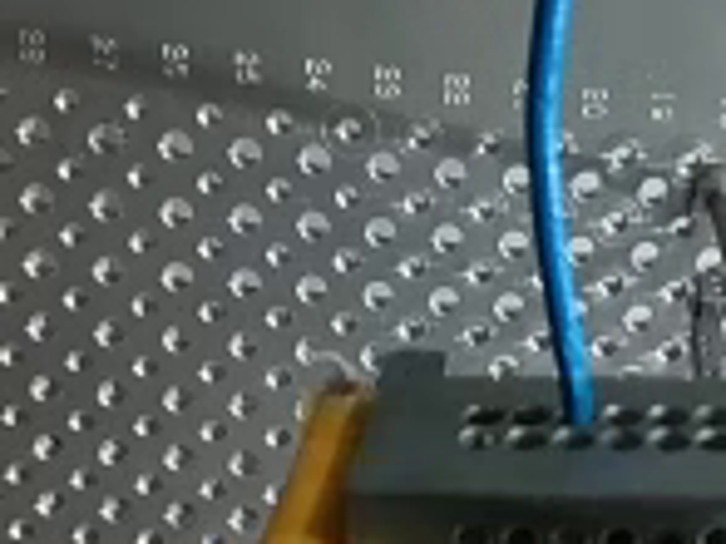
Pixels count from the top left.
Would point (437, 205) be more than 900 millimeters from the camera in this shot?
no
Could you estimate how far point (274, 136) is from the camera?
approx. 445 millimeters
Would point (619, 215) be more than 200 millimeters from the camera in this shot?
yes
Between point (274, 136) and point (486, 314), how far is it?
approx. 82 millimeters
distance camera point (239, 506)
approx. 488 millimeters
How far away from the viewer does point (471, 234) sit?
approx. 447 millimeters
